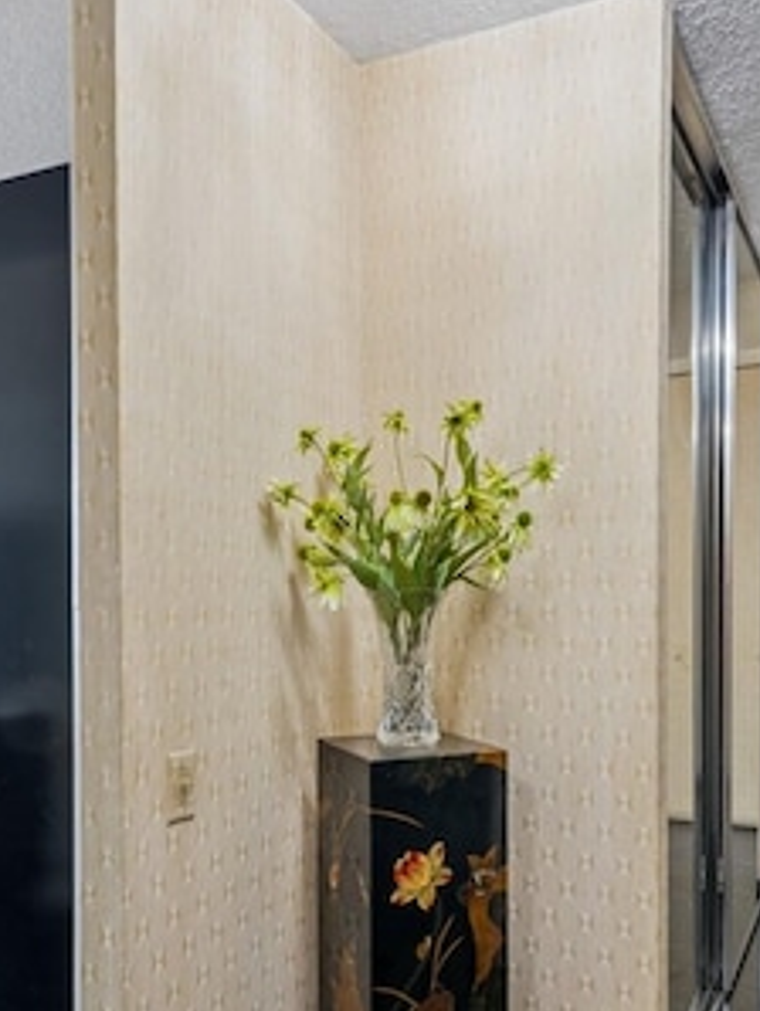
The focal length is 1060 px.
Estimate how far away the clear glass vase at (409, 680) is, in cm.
220.5
